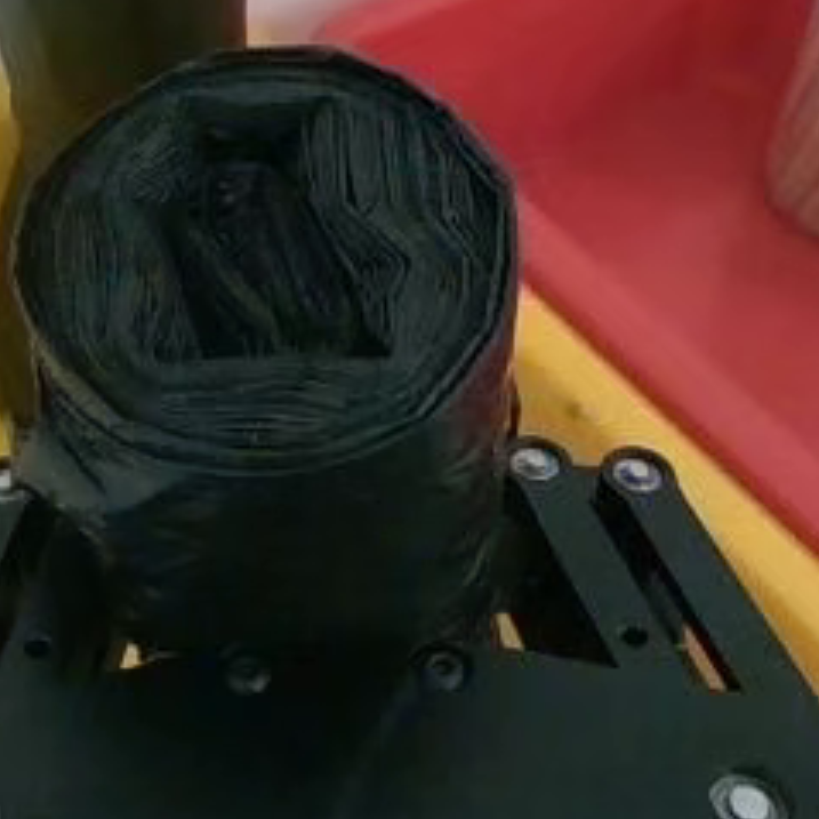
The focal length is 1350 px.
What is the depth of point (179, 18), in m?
0.224
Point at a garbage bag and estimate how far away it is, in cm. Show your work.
Location: (265, 262)
Endpoints: (265, 49), (265, 649)
Size in pixels = 649 - 49 = 600 px
True size ≈ 5.5 cm
Distance = focal length × true size / size in pixels = 1350 × 5.5 / 600 = 12.4 cm
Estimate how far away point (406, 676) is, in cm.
11.7
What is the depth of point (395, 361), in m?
0.109
